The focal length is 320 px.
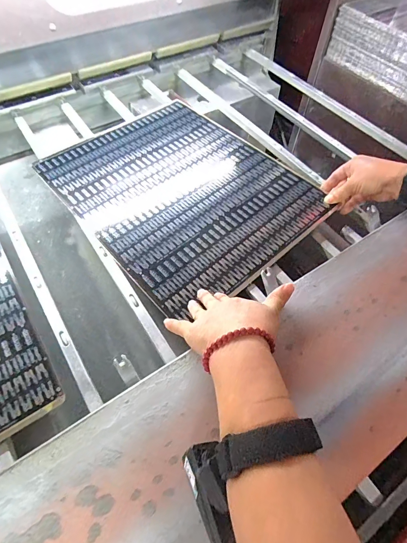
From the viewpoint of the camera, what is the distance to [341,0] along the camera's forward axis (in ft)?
2.562

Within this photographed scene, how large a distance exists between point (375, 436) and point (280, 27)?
99.9 centimetres

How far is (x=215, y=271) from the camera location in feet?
1.515

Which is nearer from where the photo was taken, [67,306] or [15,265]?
[15,265]

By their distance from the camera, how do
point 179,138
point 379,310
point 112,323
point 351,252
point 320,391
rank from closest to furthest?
point 320,391
point 379,310
point 351,252
point 112,323
point 179,138

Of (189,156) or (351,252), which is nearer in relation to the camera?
(351,252)

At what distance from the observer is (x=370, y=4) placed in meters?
0.746

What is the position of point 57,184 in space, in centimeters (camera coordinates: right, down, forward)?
(-25.7, -15.3, 56.1)

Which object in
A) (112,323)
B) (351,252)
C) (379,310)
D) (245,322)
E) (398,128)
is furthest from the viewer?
(398,128)

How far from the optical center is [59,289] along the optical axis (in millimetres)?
584

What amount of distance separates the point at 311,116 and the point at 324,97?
0.795ft

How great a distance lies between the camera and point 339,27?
0.777 metres

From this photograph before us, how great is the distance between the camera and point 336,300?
15.06 inches

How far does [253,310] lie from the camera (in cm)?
31.5

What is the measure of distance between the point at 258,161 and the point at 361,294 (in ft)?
1.057

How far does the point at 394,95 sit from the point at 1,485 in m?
0.964

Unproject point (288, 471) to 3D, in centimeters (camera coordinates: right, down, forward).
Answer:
(5.3, 12.5, 19.9)

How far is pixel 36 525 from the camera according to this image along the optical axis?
25.9 centimetres

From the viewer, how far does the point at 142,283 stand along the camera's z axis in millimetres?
451

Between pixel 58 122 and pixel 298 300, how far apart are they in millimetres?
728

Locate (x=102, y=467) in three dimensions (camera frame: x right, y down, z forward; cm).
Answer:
(-9.0, 17.4, 28.2)

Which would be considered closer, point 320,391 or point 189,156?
point 320,391

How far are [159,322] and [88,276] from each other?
0.242 meters
